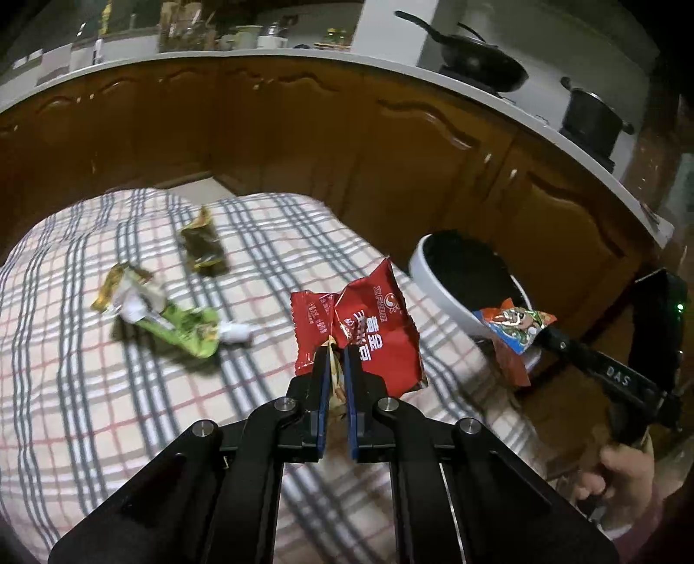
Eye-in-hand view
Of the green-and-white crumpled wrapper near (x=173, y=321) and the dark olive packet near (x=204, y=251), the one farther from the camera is the dark olive packet.
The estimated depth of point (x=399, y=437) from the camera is six centimetres.
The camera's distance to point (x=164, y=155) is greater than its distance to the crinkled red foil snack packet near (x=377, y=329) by ninety-four centimetres.
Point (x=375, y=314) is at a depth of thirteen centimetres.
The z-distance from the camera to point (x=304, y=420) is seven centimetres.
